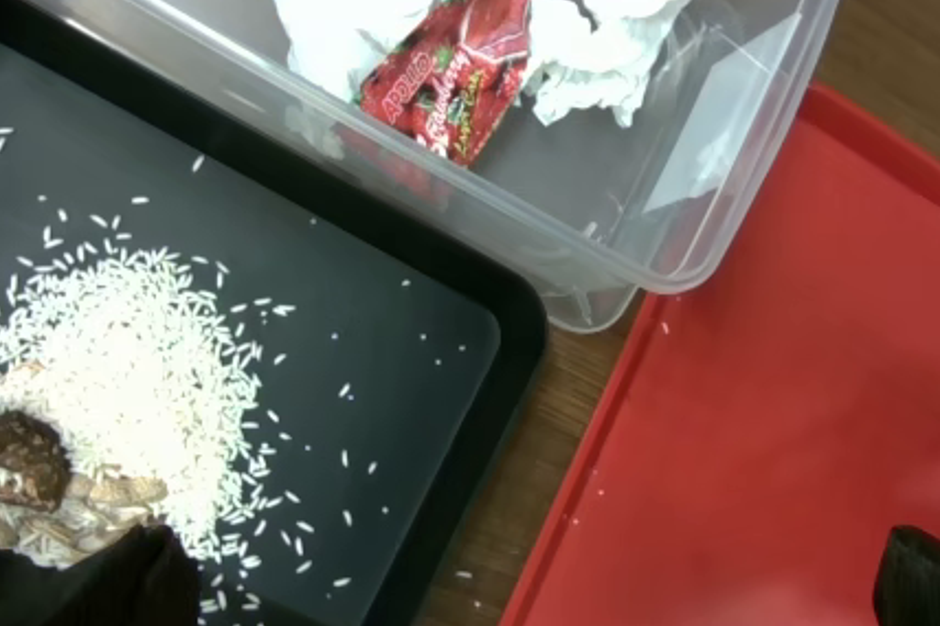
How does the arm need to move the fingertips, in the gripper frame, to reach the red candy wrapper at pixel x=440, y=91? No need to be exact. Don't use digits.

left four centimetres, up two centimetres and forward twenty-four centimetres

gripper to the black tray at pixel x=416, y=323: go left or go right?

left

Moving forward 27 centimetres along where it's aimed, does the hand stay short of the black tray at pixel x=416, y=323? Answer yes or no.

no

